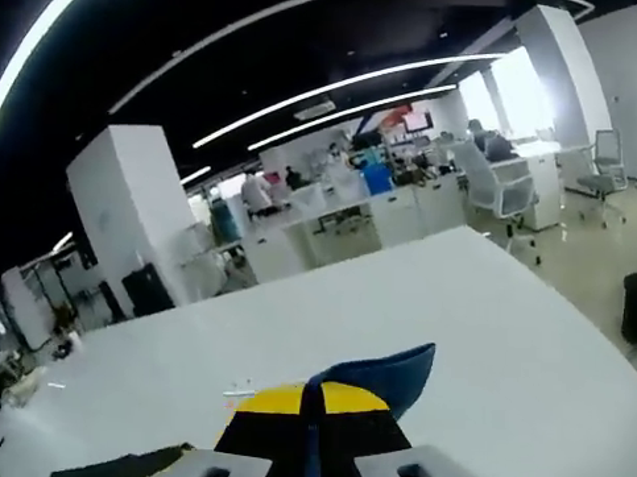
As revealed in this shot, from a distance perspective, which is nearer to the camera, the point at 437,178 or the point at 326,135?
the point at 437,178

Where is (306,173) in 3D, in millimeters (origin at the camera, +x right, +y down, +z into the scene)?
(-265, -1487, 6237)

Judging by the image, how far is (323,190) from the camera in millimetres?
2435

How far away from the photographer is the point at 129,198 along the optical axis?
8.019 ft

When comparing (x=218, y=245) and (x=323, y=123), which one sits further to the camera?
(x=323, y=123)

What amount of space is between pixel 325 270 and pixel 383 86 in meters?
5.53

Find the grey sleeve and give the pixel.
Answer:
(114, 472)

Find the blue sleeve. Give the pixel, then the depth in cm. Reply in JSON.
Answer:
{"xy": [388, 368], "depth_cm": 12.4}

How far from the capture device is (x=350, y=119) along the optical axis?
19.022ft

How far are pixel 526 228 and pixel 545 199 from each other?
1.273ft

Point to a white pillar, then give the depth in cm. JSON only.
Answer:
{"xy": [133, 207], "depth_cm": 246.4}

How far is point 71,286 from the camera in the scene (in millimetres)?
3952

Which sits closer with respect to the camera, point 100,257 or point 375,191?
point 375,191

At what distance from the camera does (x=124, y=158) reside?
244.3 cm

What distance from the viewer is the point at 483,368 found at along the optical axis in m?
0.34

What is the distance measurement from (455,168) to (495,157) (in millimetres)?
523

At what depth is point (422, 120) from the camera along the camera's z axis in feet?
15.03

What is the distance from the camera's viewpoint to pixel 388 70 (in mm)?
4151

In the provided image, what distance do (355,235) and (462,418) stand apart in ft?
13.34

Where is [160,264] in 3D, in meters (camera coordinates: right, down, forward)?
(-1.660, 0.242, 2.595)
